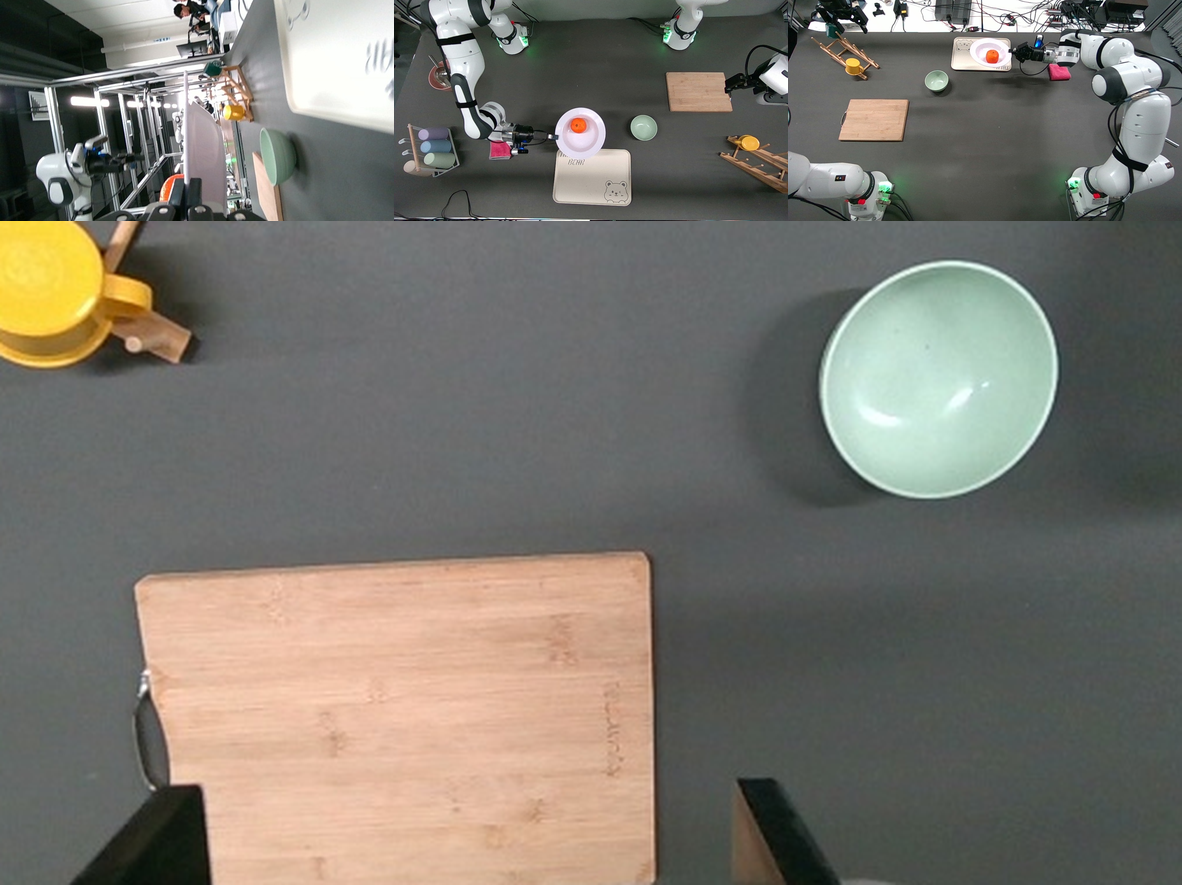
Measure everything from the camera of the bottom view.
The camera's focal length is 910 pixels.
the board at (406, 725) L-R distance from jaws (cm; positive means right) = -7.3
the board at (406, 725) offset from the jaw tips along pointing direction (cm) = 42.3
